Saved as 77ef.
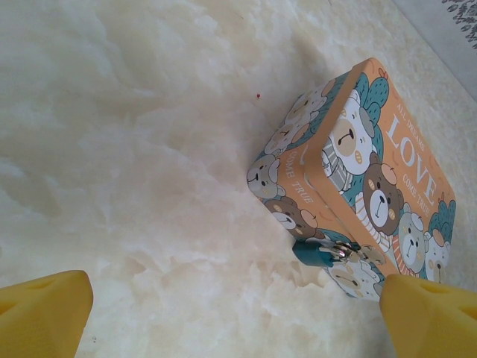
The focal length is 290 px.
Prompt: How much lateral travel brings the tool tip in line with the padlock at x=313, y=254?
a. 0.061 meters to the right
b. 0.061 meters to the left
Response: a

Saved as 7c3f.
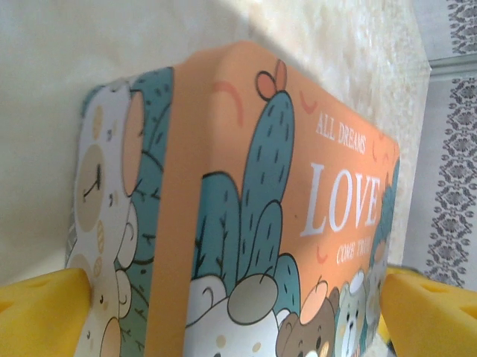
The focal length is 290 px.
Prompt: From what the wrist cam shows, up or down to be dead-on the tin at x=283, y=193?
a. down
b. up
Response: b

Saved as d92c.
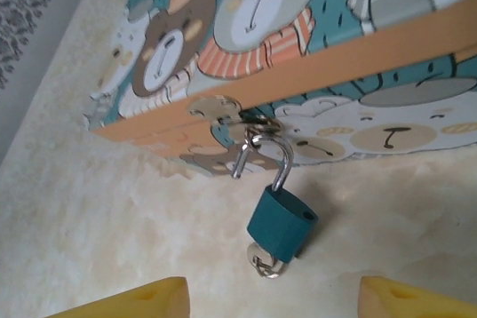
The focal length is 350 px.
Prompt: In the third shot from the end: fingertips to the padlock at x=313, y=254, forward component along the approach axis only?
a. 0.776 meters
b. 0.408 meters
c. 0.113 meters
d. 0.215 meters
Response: c

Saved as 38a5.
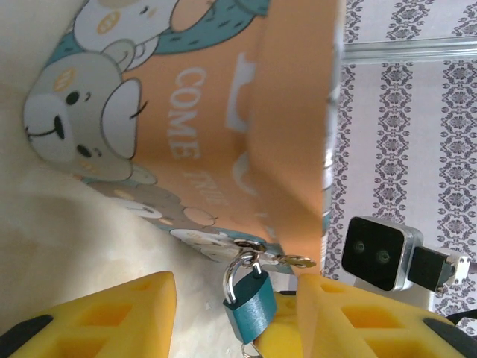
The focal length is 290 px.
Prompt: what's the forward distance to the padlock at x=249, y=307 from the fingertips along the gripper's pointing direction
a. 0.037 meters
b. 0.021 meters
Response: b

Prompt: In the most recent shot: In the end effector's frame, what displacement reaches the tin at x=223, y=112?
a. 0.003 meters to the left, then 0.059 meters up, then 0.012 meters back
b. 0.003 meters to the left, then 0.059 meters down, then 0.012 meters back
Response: a

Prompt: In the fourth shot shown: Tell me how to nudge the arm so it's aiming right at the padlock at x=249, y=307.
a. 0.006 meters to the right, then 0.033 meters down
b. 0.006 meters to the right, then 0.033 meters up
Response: a

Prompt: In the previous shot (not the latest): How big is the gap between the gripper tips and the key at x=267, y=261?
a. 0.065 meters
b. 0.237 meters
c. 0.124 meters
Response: a

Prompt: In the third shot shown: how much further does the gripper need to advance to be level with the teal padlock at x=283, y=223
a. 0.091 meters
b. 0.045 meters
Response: b

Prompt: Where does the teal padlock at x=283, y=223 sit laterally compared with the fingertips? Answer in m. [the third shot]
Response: 0.004 meters to the right

